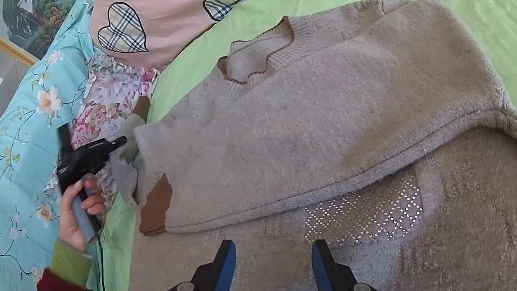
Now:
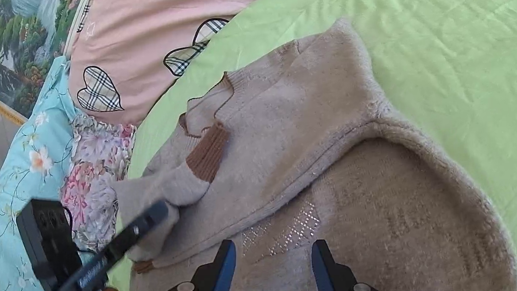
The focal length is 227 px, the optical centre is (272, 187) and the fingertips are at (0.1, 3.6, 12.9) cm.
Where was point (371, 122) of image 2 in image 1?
[496, 109]
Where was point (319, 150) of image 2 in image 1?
[435, 124]
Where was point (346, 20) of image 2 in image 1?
out of view
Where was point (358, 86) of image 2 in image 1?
[478, 66]
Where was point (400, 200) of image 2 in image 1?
out of view
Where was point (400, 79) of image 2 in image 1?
[505, 74]
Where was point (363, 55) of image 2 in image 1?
[472, 35]
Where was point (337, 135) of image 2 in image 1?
[458, 112]
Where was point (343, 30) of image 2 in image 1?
[441, 3]
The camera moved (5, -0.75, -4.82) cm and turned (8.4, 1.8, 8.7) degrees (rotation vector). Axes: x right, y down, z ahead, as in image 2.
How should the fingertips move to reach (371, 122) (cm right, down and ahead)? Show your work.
Same point in image 1: (496, 109)
Lens distortion: too large to triangulate
Depth: about 12.8 cm
Right of the camera: about 6.2 cm
Down from the camera: about -4.1 cm
From the fingertips = (right, down, depth) - fingertips = (6.2, -4.1, 12.8) - (0.1, 3.6, 12.9) = (6.1, -7.7, -0.1) cm
Would the fingertips close on that exact spot? no
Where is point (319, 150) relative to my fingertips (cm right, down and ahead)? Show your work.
Same point in image 1: (435, 124)
Lens distortion: too large to triangulate
Depth: about 15.6 cm
Right of the camera = (x - centre x) * depth / focal length = (319 - 272) * 15.6 / 227 = 3.2 cm
Down from the camera = (y - centre y) * depth / focal length = (150 - 187) * 15.6 / 227 = -2.5 cm
From the fingertips = (right, down, depth) - fingertips = (3.2, -2.5, 15.6) - (0.1, 3.6, 12.9) = (3.1, -6.1, 2.7) cm
Would the fingertips close on that exact spot? no
